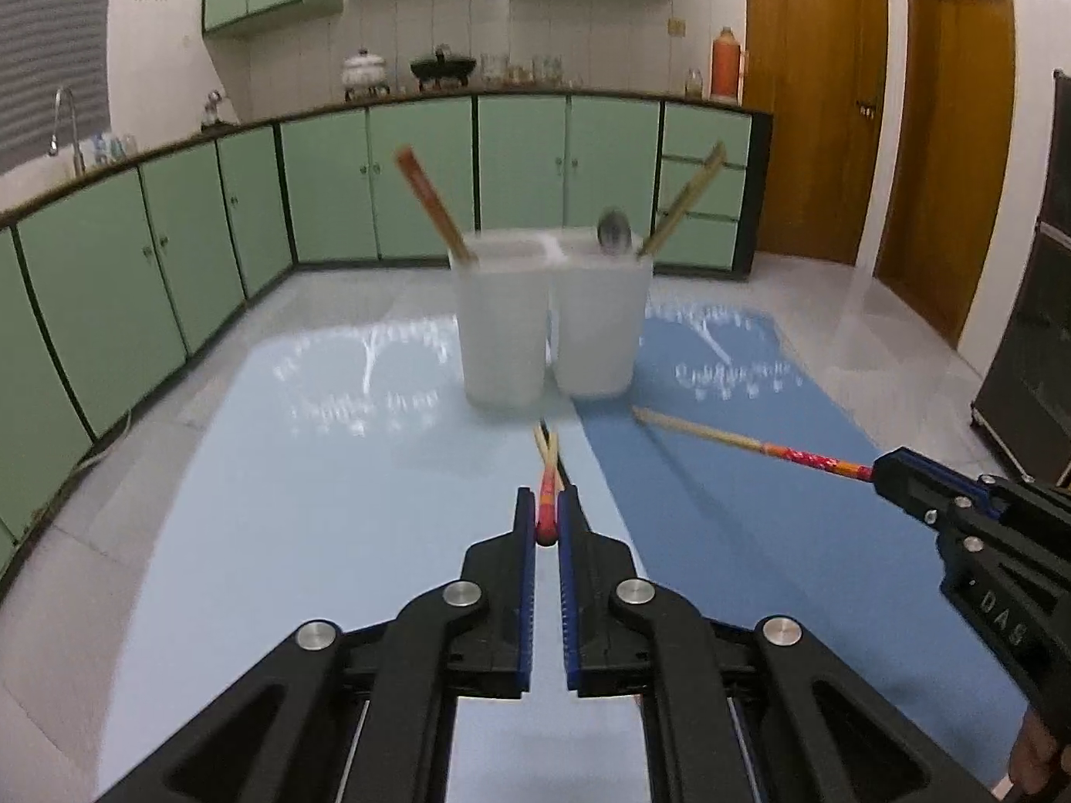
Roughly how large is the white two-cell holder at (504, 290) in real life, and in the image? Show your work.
Actual span ~ 14.4 cm
Edges: (503, 231), (503, 406)
Apparent span = 406 - 231 = 175 px
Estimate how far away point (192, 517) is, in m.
0.263
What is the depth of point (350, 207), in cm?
189.8
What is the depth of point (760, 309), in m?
1.755
